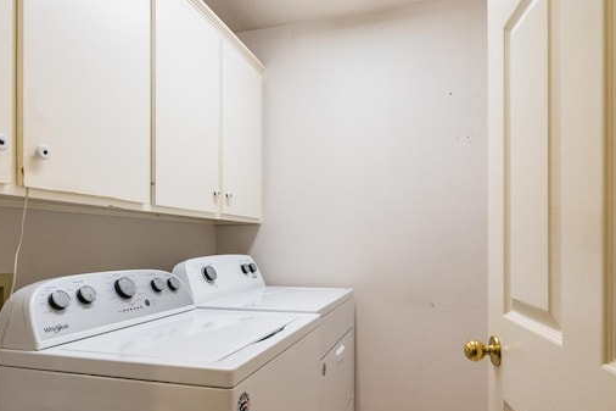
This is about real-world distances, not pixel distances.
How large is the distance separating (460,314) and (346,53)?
1.52 metres

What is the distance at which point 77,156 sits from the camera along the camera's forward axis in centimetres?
108

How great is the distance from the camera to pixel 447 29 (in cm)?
233

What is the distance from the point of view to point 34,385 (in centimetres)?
95

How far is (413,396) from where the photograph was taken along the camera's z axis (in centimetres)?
229

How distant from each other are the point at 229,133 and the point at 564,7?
1492 millimetres

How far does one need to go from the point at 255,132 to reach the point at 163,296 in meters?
1.14

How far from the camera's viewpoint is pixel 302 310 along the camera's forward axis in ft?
5.28

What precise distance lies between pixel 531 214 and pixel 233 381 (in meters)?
0.68

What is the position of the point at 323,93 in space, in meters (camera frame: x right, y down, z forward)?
(0.08, -0.63, 2.49)

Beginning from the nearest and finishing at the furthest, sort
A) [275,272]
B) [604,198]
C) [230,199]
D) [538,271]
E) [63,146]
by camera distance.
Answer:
[604,198]
[538,271]
[63,146]
[230,199]
[275,272]

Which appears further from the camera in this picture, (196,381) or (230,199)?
(230,199)

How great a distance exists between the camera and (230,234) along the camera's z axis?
8.45ft

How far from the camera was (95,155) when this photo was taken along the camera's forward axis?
1.14m

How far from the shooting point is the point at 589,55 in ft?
2.25

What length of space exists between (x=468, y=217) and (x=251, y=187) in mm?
1123

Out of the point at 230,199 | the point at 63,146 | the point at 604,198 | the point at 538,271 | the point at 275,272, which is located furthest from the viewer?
the point at 275,272

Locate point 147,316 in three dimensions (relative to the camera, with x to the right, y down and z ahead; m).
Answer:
(-0.52, 0.36, 1.38)

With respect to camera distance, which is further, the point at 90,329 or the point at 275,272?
the point at 275,272

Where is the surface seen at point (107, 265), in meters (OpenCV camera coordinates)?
(-0.78, 0.23, 1.63)

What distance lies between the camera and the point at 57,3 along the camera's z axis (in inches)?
40.5

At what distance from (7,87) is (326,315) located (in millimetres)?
1306

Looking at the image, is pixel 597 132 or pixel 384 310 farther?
pixel 384 310
